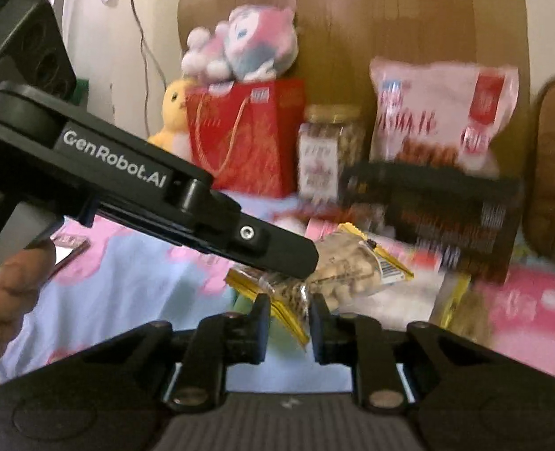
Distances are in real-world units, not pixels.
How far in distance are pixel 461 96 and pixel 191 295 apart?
0.432 metres

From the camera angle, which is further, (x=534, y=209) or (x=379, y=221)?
(x=534, y=209)

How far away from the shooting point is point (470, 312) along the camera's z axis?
8.67 inches

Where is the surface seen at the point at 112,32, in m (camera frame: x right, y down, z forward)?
(-0.444, -0.510, 0.690)

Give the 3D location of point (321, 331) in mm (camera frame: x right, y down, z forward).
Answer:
(13, 31, 94)

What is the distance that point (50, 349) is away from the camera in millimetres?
225

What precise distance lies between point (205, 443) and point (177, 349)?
42 millimetres

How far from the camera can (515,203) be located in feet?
0.783

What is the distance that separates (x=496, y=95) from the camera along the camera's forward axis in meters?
0.371

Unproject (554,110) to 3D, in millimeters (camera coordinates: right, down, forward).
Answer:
(398, -165, 328)

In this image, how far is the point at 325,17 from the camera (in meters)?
0.502

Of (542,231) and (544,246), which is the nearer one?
(544,246)

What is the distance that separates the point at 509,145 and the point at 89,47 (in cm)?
104.5

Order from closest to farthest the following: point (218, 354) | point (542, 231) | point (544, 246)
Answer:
point (218, 354) → point (544, 246) → point (542, 231)

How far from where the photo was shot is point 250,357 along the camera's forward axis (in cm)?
8.8

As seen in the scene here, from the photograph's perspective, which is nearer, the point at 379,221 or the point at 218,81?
the point at 379,221

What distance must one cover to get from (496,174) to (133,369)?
47.6 cm

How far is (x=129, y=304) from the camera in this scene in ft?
0.938

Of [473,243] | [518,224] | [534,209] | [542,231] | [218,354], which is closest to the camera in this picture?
[218,354]

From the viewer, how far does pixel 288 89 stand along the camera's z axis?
50.2 centimetres

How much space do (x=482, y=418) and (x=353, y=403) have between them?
25 millimetres

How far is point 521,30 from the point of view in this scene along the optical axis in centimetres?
32.1

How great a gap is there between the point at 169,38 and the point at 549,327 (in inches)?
37.35
